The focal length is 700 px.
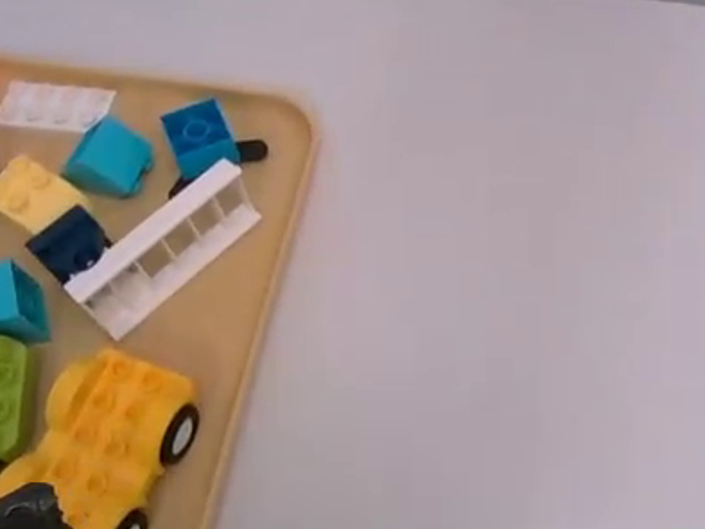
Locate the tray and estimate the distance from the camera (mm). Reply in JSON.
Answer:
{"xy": [280, 130], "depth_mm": 406}

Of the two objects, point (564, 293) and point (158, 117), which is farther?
point (158, 117)

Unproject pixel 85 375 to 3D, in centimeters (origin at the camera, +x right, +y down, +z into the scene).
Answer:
(-11.6, 4.9, 31.3)

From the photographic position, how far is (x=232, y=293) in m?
0.36

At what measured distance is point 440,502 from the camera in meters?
0.31

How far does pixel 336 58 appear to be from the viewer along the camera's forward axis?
43.0 centimetres

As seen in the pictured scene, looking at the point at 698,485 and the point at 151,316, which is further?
the point at 151,316

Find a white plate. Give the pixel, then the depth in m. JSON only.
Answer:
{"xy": [54, 106], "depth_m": 0.415}

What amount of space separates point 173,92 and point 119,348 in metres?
0.16

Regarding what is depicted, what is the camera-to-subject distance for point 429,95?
0.41 metres

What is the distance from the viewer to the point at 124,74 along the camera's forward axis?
16.59 inches

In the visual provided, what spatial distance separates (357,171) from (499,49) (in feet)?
0.40

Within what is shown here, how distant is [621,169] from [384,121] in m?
0.14

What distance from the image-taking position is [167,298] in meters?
0.36

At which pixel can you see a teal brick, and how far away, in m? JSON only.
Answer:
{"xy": [110, 158], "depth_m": 0.376}

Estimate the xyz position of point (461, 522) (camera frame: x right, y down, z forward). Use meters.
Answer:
(0.048, 0.113, 0.302)

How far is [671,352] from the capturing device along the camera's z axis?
1.081 feet

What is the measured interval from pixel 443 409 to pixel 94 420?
157 mm

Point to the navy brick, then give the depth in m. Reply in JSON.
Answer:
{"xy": [70, 242], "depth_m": 0.344}

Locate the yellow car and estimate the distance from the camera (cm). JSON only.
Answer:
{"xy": [119, 438], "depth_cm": 30.8}

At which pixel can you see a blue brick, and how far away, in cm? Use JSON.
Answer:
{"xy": [200, 135], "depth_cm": 38.5}

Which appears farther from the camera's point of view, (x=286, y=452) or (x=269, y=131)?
(x=269, y=131)

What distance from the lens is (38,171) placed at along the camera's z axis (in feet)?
1.24
